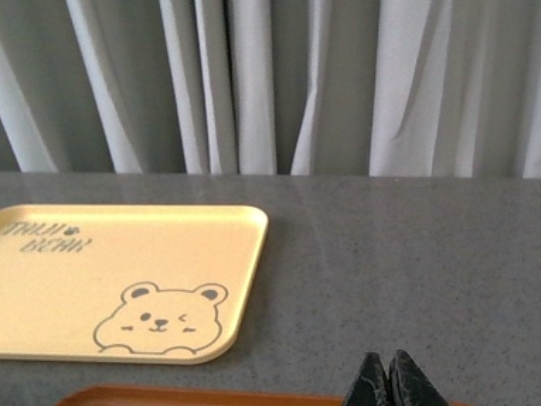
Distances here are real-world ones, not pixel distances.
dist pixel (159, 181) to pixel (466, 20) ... 39.7 centimetres
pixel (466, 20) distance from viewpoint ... 55.4 centimetres
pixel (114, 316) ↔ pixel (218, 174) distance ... 26.6 centimetres
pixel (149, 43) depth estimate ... 67.1 centimetres
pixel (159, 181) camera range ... 71.1 centimetres
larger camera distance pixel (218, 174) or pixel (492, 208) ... Pixel (218, 174)
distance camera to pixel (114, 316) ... 49.2 centimetres
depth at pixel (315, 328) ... 45.2 centimetres
